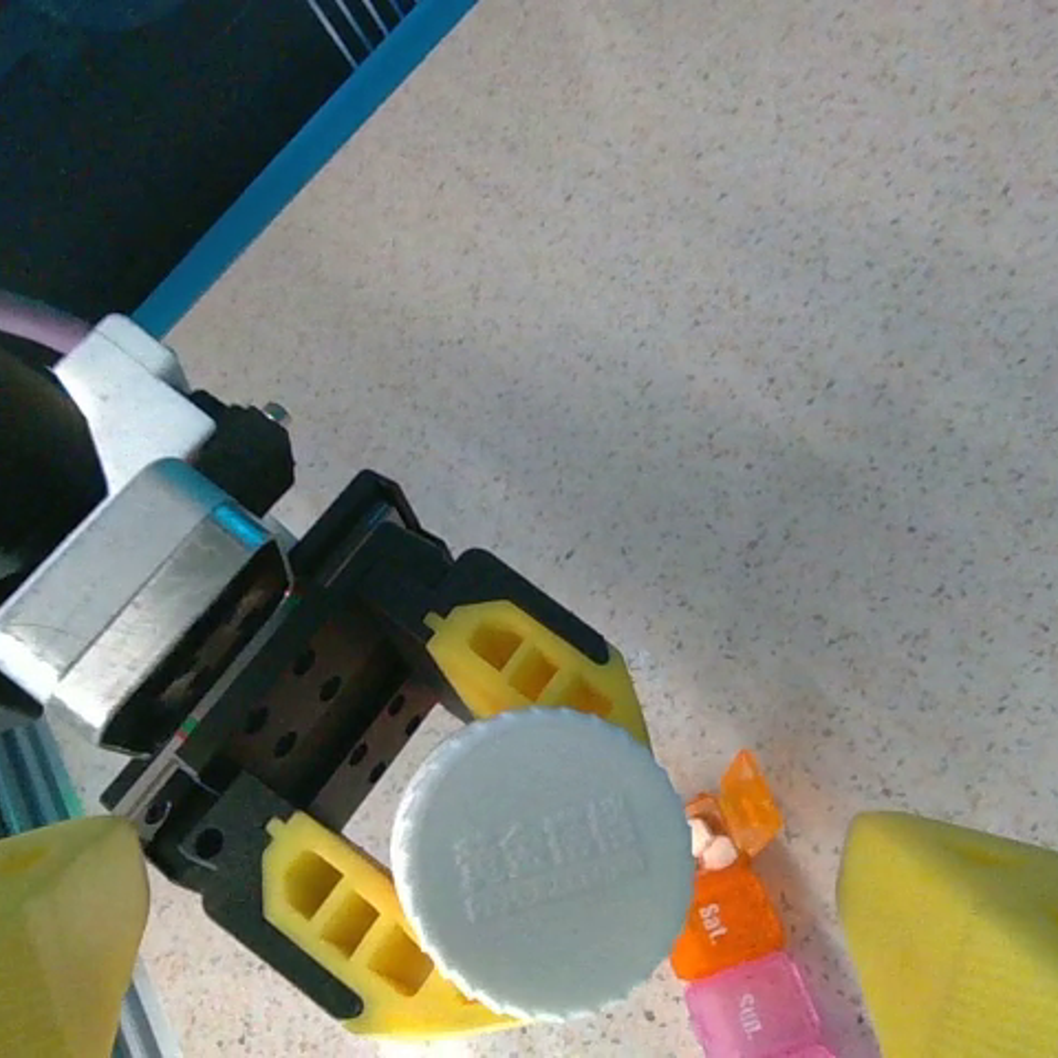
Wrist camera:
will need to grip the white cap at (541, 843), how wide is it
Answer in inches. -> approximately 1.6 inches
Say the depth of the white cap at (541, 843). Answer in inches. -> approximately 4.6 inches
